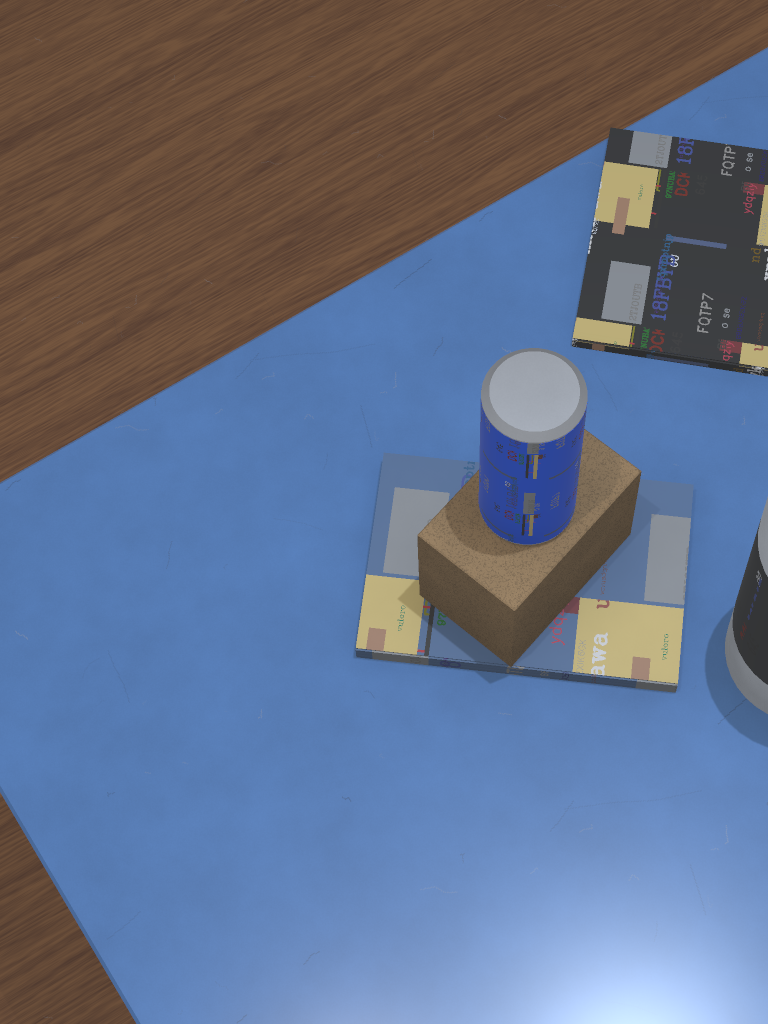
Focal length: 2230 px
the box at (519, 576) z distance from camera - 4.0 ft
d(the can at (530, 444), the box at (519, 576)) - 0.4 ft
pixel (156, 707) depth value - 4.2 ft
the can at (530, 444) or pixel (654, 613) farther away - pixel (654, 613)
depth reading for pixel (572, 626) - 4.2 ft
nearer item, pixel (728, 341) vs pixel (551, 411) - pixel (551, 411)
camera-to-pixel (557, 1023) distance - 4.0 ft
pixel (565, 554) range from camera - 4.0 ft
